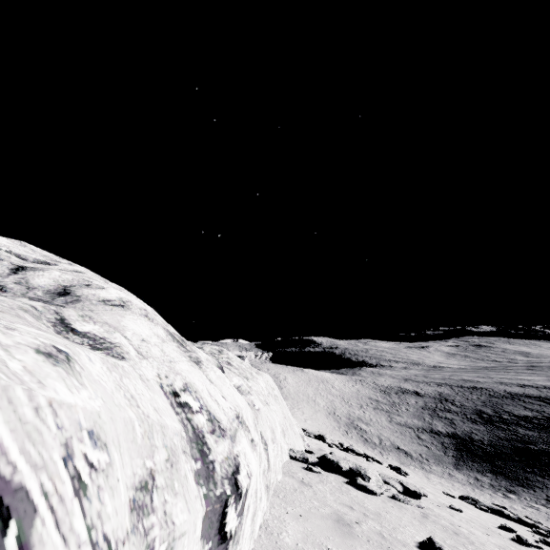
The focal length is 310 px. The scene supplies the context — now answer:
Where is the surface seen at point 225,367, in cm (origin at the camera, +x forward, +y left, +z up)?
(724, 118, -222)

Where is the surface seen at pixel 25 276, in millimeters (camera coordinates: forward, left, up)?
(4375, 3539, -43)

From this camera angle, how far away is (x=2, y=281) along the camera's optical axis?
4.02 m

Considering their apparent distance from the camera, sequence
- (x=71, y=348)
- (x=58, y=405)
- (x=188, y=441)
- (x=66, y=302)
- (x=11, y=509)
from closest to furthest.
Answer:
(x=11, y=509) < (x=58, y=405) < (x=71, y=348) < (x=188, y=441) < (x=66, y=302)

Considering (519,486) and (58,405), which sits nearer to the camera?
(58,405)

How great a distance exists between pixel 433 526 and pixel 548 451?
66.3 m

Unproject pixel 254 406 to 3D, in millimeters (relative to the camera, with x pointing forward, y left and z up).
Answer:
(6397, 420, -2793)

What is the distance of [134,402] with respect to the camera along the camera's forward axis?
2700 millimetres

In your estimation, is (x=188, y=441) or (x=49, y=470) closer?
(x=49, y=470)

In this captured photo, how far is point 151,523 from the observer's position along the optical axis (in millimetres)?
2176

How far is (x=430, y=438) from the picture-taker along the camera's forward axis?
60.9 m

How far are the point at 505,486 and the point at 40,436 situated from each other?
205 ft

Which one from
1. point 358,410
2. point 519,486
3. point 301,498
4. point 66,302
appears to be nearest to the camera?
point 66,302

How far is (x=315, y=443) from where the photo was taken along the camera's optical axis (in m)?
18.5

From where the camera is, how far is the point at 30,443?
1.48m

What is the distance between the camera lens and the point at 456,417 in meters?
71.1

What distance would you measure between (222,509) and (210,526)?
0.63 feet

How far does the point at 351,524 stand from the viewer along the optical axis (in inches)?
244

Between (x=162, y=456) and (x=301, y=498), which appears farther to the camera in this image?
(x=301, y=498)

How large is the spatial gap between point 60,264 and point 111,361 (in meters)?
5.10

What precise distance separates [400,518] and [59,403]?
9261 mm

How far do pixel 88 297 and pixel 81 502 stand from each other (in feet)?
11.1

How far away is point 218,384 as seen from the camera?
15.2 feet
